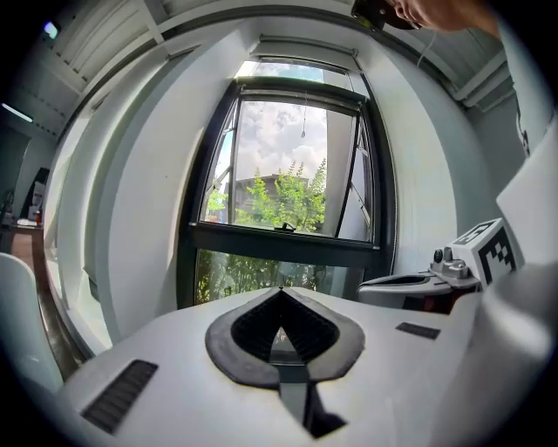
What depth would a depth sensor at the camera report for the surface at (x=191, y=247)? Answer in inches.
approx. 17.1in
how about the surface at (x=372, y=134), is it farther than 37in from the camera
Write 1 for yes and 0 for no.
0
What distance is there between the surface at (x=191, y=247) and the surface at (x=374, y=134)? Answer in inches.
approx. 37.0in
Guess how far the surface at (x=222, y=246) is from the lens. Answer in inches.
approx. 17.8in
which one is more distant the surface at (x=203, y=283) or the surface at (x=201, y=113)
the surface at (x=203, y=283)
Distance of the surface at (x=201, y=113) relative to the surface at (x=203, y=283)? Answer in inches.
approx. 27.3in
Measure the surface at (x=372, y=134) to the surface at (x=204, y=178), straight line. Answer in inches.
approx. 30.5in
